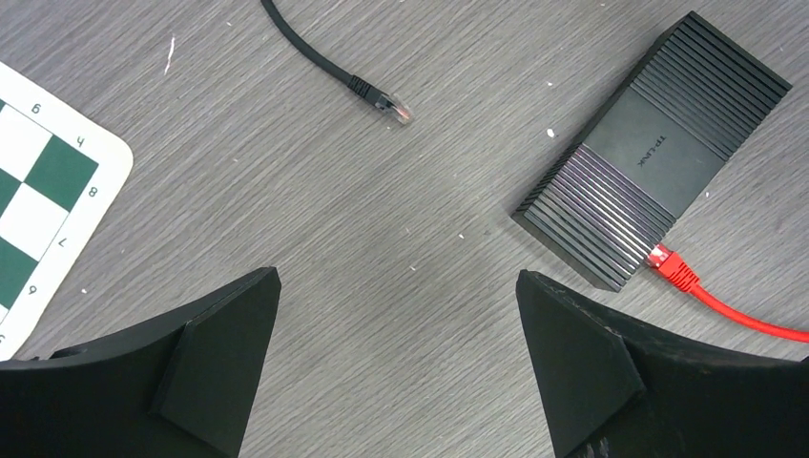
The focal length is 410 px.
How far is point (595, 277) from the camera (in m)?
0.221
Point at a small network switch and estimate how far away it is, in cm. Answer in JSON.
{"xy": [653, 162], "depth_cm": 21.5}
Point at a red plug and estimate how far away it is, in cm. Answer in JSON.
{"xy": [671, 265], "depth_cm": 22.3}
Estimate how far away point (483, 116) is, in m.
0.246
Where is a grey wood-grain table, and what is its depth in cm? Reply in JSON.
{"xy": [401, 220], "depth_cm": 24.8}
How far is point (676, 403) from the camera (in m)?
0.065
